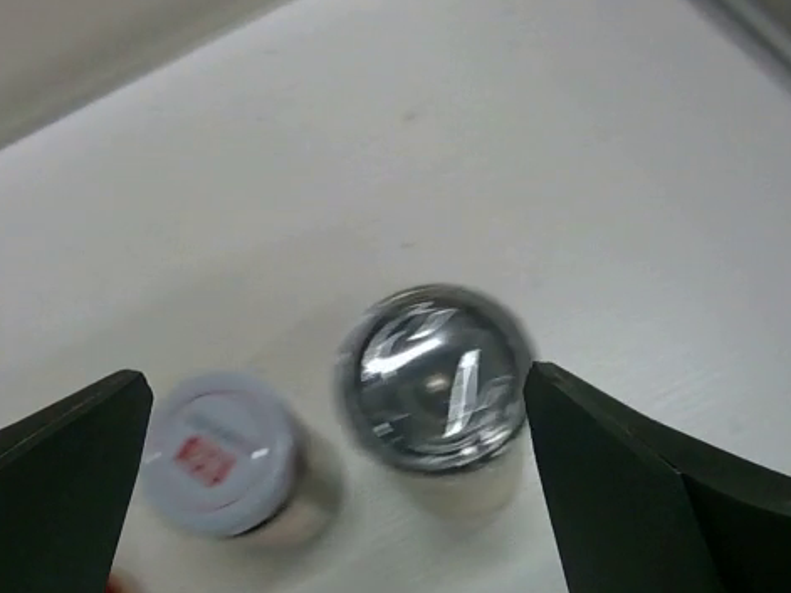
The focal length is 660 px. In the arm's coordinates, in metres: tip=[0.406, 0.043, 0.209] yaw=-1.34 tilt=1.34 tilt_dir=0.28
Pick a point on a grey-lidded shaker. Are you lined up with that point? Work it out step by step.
Grey-lidded shaker: at (434, 362)
Spot straight below the gripper: (383, 444)
Error right in the image ≈ 0.017 m
Error up in the image ≈ 0.025 m
Image right, in the arm's axes = (cos(yaw), sin(yaw)) = (cos(-1.34), sin(-1.34)) = (0.229, -0.973)
Image up, in the arm's axes = (-sin(yaw), cos(yaw)) = (0.973, 0.229)
Move = error right × image right + error up × image up = 0.017 × (0.229, -0.973) + 0.025 × (0.973, 0.229) = (0.028, -0.011) m
Goal = tip + move = (0.406, 0.043) + (0.028, -0.011) = (0.434, 0.032) m
Distance to move = √(0.028² + (-0.011)²) = 0.030 m
Lined up (within 0.02 m)? 0.030 ≥ 0.02, so no
